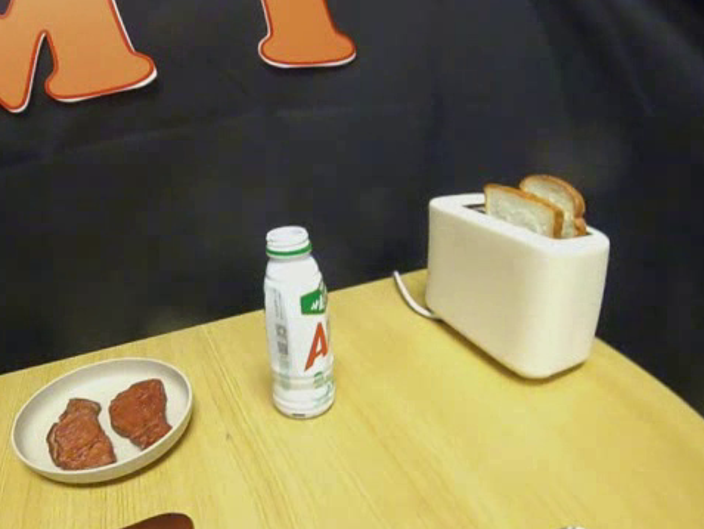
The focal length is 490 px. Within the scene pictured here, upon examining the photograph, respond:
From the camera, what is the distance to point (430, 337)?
1.907 feet

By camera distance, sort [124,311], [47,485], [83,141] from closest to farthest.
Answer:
[47,485] < [83,141] < [124,311]

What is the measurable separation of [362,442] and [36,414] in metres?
0.363

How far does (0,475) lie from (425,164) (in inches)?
31.76

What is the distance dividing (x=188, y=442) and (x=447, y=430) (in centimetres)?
25.3

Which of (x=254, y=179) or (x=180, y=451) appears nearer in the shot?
(x=180, y=451)

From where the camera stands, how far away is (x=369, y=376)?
1.672 feet

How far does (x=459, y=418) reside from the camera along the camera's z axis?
43.3 centimetres

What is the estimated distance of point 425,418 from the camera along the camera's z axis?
436 millimetres

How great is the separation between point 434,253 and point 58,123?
521 mm

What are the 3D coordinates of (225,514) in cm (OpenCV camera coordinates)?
(-8.5, 22.2, 31.5)

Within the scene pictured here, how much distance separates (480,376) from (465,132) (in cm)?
51.9

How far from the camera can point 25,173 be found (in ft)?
1.689

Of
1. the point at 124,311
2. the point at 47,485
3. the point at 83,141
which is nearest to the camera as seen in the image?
the point at 47,485

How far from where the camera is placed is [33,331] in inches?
22.54

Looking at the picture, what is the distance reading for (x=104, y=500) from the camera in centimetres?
31.9

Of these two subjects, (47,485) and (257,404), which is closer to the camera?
(47,485)

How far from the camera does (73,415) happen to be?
0.419m

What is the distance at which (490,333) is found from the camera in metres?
0.512

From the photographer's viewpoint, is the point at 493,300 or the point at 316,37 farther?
the point at 316,37

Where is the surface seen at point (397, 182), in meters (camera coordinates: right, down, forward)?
(0.086, -0.154, 0.793)

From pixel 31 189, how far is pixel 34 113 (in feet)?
0.412

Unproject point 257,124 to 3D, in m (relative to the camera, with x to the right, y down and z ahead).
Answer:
(-0.118, -0.230, 0.656)
